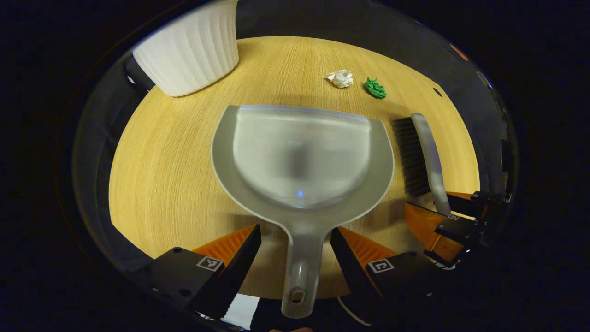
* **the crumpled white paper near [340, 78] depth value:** 0.195 m
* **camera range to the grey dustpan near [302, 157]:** 0.175 m
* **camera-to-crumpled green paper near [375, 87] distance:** 0.203 m
